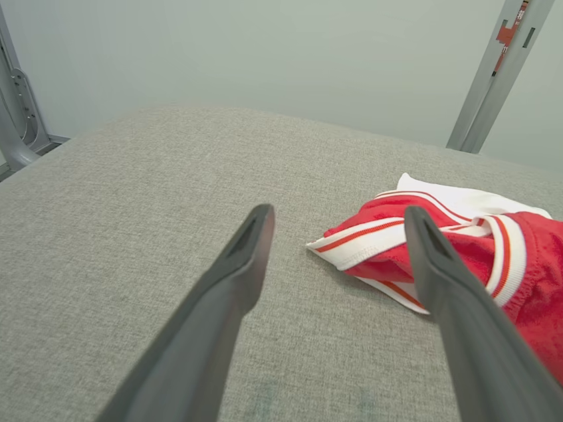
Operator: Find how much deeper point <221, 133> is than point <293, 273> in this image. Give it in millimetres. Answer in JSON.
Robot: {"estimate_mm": 144}
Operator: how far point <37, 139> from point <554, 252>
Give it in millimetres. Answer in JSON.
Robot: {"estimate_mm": 1027}
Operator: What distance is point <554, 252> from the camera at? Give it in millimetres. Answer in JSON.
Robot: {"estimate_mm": 160}
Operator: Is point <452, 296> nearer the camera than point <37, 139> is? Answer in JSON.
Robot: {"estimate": true}
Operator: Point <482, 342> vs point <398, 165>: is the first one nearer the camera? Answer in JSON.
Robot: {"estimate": true}
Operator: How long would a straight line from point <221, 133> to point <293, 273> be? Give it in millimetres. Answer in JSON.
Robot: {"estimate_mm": 203}
